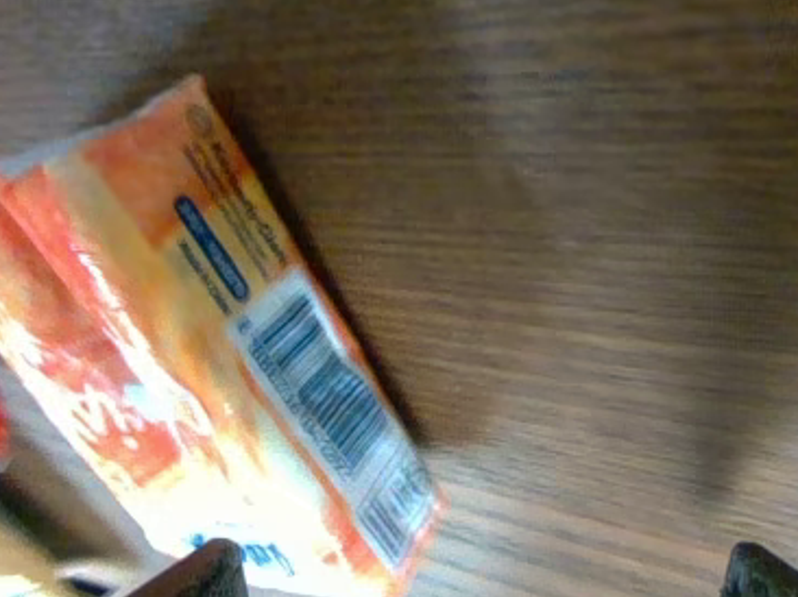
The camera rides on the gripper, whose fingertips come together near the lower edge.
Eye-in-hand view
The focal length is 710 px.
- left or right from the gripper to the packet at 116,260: Left
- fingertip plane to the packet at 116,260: 5 mm
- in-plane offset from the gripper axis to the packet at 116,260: Left 42 mm; up 43 mm
